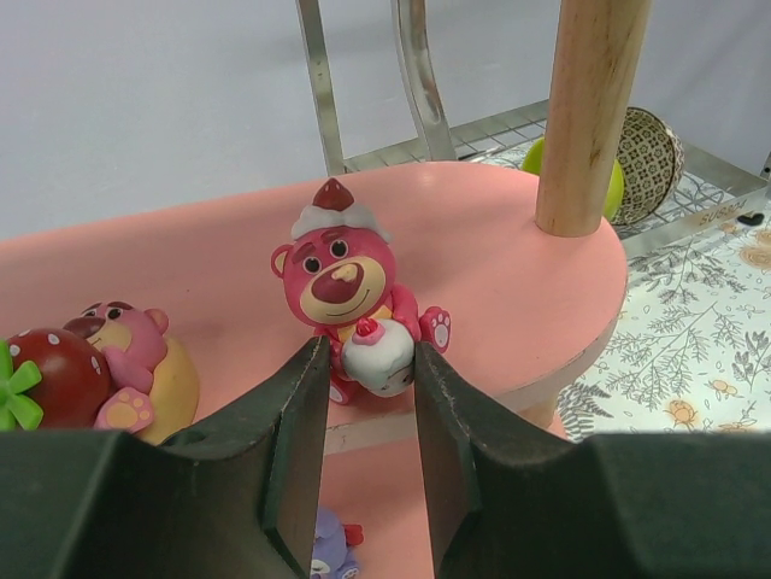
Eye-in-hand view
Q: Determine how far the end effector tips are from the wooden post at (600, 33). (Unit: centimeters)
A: My estimate: 13.5 cm.
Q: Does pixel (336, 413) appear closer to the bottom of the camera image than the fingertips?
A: Yes.
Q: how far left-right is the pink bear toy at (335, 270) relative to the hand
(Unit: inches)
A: 0.4 in left, roughly.
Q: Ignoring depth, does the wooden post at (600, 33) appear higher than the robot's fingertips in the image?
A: Yes.
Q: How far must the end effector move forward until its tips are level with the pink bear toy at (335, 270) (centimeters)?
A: I'd say 1.4 cm.
